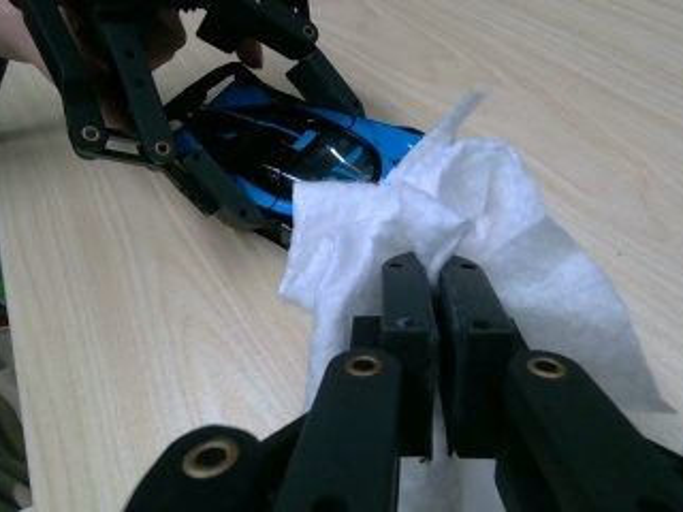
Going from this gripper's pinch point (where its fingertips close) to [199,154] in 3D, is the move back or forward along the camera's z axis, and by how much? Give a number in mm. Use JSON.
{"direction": "forward", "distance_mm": 67}

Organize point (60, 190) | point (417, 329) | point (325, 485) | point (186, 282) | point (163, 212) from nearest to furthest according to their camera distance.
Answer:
1. point (325, 485)
2. point (417, 329)
3. point (186, 282)
4. point (163, 212)
5. point (60, 190)

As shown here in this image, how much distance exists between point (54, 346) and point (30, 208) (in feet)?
0.332

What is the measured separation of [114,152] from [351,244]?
10.3 cm

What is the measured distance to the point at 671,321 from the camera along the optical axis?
5.64 inches

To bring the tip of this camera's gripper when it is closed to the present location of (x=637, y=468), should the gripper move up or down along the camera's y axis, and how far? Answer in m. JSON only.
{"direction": "down", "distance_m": 0.016}

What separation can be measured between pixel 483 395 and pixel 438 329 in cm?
1.9

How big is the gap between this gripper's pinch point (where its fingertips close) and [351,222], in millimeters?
26

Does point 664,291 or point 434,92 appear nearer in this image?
point 664,291

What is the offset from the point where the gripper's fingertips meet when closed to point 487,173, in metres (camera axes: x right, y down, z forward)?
(0.022, -0.029, 0.016)

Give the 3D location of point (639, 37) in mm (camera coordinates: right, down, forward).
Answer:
(160, -117, 234)

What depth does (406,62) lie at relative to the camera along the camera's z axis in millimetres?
268

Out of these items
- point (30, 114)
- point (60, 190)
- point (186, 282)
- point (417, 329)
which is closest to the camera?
point (417, 329)

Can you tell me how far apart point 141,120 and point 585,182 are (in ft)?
0.568

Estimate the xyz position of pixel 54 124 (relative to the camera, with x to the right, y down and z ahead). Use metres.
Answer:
(-0.183, -0.085, 0.314)

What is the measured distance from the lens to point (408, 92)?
250mm

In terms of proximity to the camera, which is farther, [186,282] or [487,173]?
[186,282]

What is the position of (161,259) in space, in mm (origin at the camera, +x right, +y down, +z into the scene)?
(-80, 1, 216)

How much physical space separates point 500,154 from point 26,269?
0.224m

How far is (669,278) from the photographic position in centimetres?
15.2

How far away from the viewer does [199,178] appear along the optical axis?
6.99 inches

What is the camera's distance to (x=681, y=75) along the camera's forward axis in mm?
209

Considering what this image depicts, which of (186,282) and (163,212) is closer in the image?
(186,282)

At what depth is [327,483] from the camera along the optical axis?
4.8 cm

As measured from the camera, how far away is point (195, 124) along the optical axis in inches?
8.53

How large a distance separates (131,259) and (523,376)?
0.199m

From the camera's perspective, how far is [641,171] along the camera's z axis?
0.182 meters
